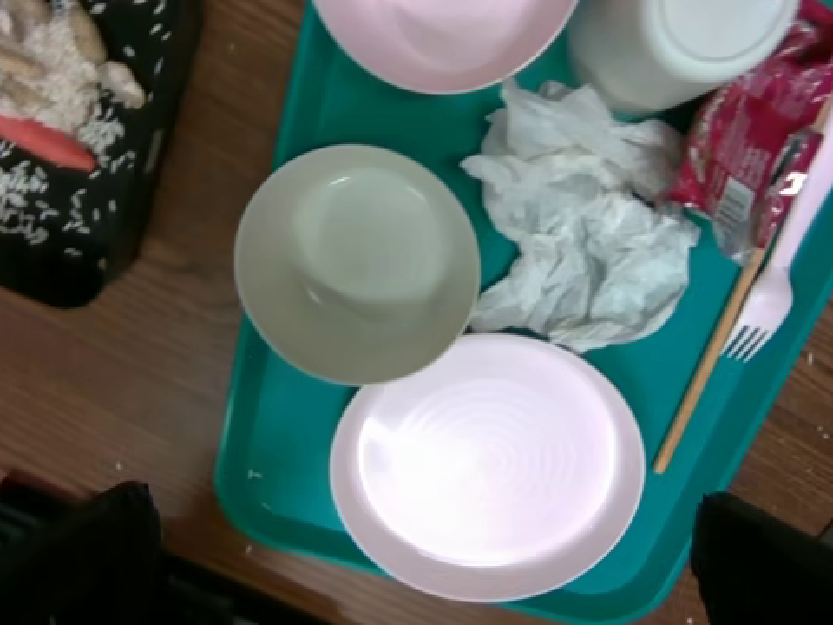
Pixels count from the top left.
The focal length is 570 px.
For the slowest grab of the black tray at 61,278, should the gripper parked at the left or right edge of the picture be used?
right
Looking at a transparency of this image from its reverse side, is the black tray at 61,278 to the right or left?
right
